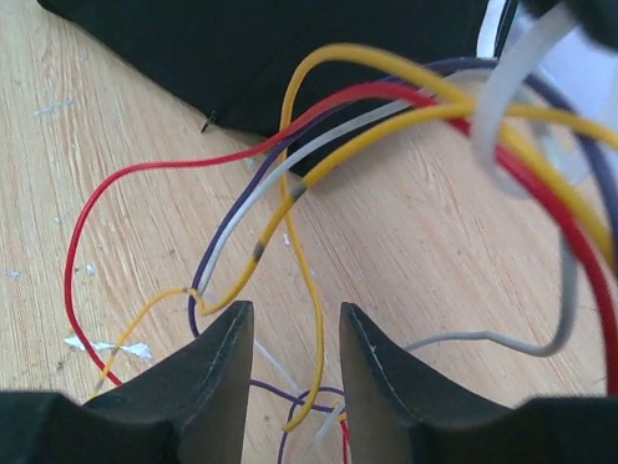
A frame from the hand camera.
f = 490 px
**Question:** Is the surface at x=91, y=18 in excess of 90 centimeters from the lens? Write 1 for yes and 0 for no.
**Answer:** 0

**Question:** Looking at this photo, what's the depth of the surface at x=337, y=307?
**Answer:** 29.1 centimeters

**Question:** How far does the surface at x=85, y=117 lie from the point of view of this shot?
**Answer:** 31.5 centimeters

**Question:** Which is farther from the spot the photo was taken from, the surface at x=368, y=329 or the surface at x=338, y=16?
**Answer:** The surface at x=338, y=16

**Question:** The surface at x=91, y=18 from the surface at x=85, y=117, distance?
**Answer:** 8.8 centimeters

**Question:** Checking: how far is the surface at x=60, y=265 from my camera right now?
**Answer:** 25.1 centimeters

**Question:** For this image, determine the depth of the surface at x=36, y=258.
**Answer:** 24.9 centimeters

